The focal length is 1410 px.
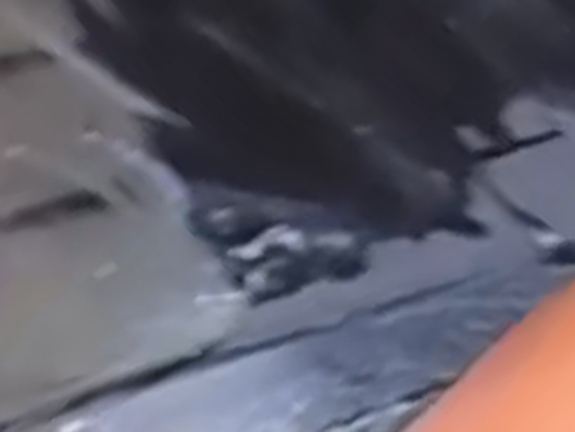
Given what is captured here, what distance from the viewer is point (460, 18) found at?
2.867 feet

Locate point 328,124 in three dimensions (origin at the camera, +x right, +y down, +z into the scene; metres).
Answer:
(0.023, -0.052, 0.799)

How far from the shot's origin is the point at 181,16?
0.851m

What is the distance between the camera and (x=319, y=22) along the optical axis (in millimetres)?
860

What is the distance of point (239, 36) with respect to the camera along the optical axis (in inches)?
32.85

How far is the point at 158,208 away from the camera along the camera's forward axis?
733mm

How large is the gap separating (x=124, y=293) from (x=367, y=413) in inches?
5.38

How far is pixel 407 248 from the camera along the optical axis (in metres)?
0.737

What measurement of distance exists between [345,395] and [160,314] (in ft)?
0.334

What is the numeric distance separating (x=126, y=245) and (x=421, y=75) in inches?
9.17

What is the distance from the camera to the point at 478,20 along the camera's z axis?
877 millimetres

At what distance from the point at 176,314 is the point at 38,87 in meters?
0.162

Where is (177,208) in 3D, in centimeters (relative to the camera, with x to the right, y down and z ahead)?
(-5.7, -0.4, 73.5)

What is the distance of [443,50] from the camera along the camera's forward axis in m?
0.859

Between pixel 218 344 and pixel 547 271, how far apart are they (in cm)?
18.2

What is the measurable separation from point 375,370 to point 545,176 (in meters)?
0.165

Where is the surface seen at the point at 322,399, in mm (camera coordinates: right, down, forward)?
(17, 87, 682)

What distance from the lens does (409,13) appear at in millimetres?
869
